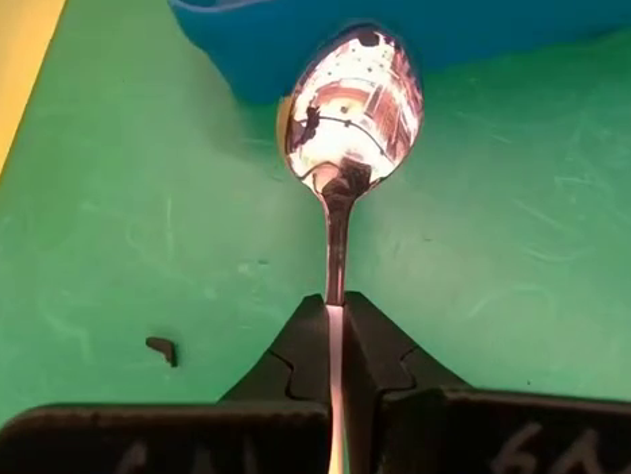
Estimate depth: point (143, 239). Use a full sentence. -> The picture puts point (143, 239) at a depth of 17.8 centimeters.
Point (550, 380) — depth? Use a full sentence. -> From the viewpoint of this photo, point (550, 380) is 16.5 centimeters away.
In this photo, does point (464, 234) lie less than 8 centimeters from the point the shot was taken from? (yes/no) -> no
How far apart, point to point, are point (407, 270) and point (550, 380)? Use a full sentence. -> The distance of point (407, 270) from point (550, 380) is about 6.4 centimeters.
